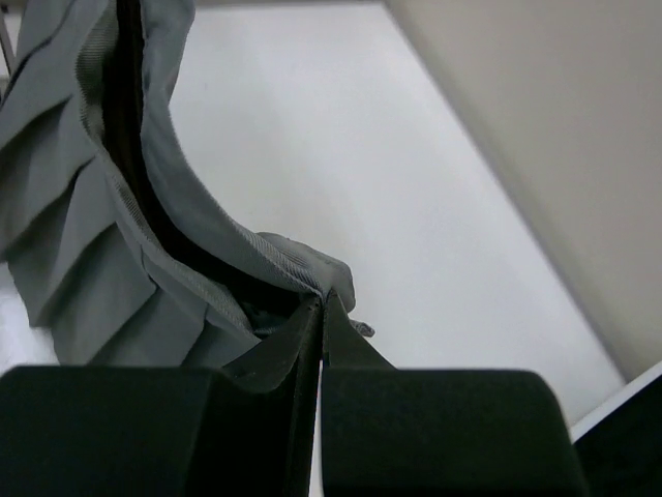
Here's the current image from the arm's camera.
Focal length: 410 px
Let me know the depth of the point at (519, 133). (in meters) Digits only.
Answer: 0.726
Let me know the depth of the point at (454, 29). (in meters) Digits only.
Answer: 0.785
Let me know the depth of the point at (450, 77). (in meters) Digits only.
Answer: 0.828
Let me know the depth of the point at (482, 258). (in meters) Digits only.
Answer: 0.689
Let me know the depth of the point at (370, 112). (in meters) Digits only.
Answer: 0.755
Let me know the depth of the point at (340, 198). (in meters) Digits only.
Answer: 0.652
